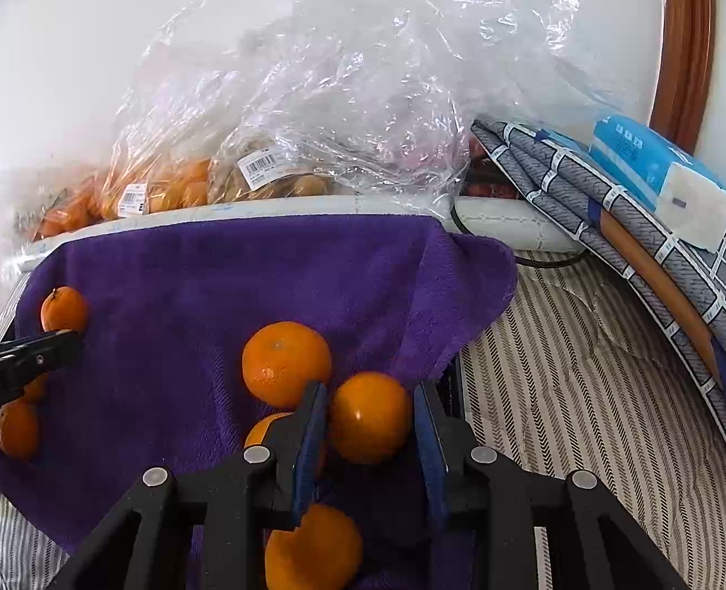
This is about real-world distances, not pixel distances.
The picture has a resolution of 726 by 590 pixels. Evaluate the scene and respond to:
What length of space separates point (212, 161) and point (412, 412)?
276 mm

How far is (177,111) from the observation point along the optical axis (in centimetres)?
27.8

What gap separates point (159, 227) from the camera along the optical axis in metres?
0.212

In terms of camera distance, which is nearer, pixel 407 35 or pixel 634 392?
pixel 634 392

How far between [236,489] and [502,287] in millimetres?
158

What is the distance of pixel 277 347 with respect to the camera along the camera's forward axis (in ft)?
0.457

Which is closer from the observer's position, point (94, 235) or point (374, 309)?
point (374, 309)

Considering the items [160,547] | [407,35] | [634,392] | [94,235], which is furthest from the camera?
[94,235]

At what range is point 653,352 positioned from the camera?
15.4 centimetres

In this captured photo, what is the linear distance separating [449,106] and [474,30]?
55 millimetres

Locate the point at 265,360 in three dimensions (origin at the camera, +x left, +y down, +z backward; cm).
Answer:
(4.1, 2.7, -13.8)

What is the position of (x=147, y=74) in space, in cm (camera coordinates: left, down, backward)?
(23.8, -24.3, -25.8)

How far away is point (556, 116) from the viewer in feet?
0.493

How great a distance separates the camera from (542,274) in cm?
20.5

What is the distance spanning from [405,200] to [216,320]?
0.434ft

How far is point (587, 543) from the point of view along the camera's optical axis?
0.139ft

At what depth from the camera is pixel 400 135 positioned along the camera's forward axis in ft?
0.688

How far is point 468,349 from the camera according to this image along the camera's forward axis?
6.72 inches

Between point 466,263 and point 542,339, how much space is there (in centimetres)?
6.2

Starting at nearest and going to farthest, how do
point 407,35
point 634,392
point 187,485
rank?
point 187,485
point 634,392
point 407,35

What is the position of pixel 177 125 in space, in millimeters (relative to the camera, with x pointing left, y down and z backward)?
(193, -177, -283)

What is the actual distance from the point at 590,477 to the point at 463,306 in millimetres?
94

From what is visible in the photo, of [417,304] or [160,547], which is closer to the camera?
[160,547]
